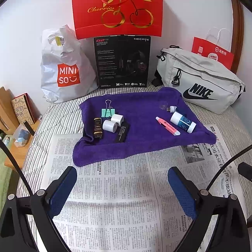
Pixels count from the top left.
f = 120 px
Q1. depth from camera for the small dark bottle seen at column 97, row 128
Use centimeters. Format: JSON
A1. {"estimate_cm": 32.3}

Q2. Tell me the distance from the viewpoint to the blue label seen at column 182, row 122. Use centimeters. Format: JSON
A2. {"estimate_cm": 31.2}

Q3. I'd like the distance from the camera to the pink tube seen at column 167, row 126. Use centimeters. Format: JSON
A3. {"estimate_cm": 32.5}

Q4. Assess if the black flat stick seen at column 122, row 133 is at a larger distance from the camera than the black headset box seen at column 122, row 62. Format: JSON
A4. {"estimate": false}

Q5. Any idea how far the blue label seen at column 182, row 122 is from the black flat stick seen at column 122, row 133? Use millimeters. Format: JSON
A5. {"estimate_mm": 175}

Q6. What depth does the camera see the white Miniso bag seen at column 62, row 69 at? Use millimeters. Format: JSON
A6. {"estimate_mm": 342}

